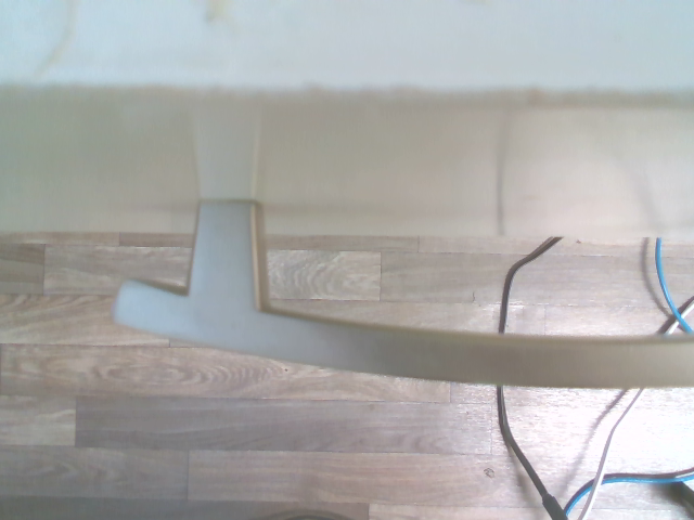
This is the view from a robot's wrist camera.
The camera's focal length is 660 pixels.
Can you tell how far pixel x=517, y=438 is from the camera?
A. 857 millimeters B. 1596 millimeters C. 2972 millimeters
A
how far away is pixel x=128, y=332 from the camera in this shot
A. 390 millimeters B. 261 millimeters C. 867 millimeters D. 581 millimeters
C
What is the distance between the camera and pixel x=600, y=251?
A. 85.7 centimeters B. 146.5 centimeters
A
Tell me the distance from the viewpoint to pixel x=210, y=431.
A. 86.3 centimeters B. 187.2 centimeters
A
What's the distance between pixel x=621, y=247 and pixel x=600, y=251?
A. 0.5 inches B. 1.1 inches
B
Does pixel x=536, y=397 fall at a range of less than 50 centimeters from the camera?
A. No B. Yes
A
